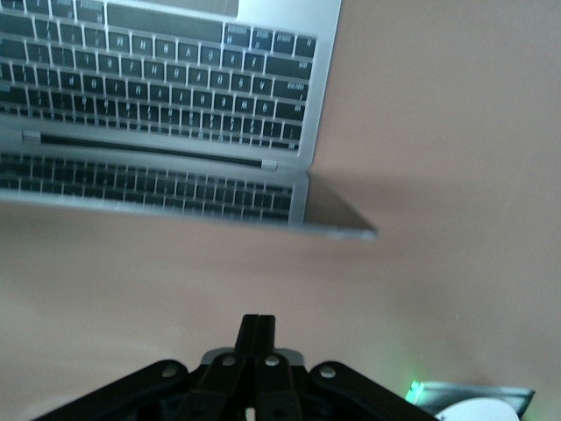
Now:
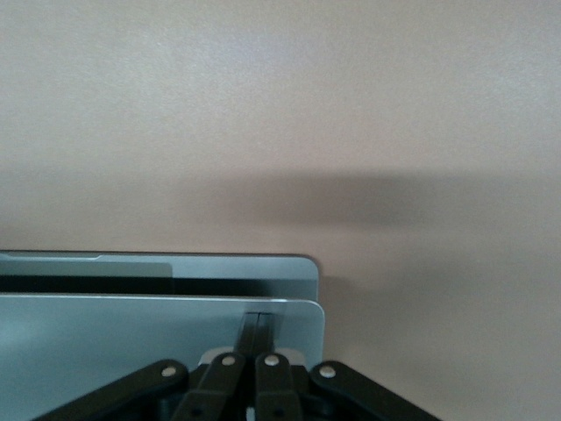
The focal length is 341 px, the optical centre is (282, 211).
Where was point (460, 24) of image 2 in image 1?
out of view
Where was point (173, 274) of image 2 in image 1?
out of view
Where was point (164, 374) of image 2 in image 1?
on the gripper
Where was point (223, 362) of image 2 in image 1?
on the gripper
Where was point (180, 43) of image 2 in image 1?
out of view
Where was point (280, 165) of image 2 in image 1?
out of view
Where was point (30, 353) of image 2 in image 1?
out of view
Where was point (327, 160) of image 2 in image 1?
out of view
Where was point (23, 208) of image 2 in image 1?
out of view
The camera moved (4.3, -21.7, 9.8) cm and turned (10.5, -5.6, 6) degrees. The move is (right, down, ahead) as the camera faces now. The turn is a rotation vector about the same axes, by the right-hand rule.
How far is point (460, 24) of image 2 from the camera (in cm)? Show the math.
Same point in image 1: out of view, so can't triangulate
Depth ~ 17.3 cm
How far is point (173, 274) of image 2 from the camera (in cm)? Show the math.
Same point in image 1: out of view, so can't triangulate
Depth ~ 19.7 cm
